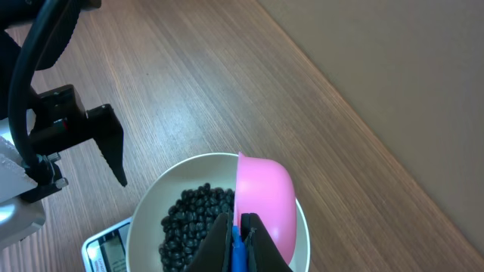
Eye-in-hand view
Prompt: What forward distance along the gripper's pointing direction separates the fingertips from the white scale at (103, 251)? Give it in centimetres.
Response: 12.5 cm

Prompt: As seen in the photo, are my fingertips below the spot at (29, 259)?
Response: no

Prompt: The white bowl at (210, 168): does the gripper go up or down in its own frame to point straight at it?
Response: down

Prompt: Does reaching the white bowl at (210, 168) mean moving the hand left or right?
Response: left

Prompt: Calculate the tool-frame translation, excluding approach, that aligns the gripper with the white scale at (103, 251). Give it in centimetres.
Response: left by 15.7 cm, down by 16.6 cm

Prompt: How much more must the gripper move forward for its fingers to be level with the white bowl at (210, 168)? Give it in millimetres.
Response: 168 mm

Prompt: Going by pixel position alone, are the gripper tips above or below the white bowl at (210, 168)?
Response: below

